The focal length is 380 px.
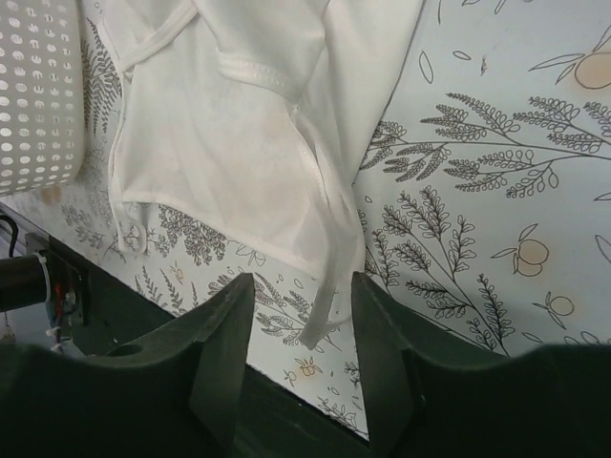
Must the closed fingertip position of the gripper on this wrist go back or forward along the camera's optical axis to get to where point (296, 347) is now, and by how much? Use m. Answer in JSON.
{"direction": "forward", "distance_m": 0.065}

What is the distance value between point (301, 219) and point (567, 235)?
0.116 metres

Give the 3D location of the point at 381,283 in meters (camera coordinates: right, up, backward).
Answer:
(0.035, -0.023, -0.173)

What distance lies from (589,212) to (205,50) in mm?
215

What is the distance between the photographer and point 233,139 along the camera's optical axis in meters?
0.223

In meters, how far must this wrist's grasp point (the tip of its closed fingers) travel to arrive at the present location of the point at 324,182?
0.049

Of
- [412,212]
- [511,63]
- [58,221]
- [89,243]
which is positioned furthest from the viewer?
[58,221]

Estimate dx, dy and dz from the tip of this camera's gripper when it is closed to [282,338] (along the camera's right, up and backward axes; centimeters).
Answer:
(-1.3, -4.3, -7.1)

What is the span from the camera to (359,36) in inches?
6.37

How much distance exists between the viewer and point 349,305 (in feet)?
0.604

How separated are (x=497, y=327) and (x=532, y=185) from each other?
55 millimetres

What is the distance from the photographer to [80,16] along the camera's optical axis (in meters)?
0.330

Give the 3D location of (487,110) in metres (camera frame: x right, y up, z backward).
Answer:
(0.066, 0.044, -0.134)

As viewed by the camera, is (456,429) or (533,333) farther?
(533,333)

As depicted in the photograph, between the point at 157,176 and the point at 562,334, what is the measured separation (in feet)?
0.866

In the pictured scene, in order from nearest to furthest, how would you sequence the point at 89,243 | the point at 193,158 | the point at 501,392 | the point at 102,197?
1. the point at 501,392
2. the point at 193,158
3. the point at 102,197
4. the point at 89,243

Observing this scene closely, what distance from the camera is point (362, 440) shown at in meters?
0.195

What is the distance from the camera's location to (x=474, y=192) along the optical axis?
14.1cm

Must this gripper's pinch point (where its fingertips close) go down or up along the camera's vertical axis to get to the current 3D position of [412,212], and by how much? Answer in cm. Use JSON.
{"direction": "up", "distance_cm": 2.8}

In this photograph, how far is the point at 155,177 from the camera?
0.281m

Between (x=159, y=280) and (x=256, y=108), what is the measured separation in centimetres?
17.1

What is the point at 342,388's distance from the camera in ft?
0.644

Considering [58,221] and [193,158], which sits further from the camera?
[58,221]

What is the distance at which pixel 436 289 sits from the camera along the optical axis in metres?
0.156

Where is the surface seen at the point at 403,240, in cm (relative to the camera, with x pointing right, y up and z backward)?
(4.2, -0.3, -16.2)

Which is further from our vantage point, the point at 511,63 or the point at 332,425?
the point at 332,425

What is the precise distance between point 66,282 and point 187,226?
0.269 meters
